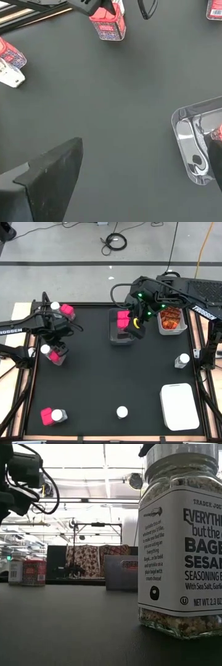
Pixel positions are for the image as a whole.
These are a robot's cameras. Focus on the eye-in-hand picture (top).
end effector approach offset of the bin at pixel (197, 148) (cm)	27.2
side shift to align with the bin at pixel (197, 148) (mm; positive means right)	+132
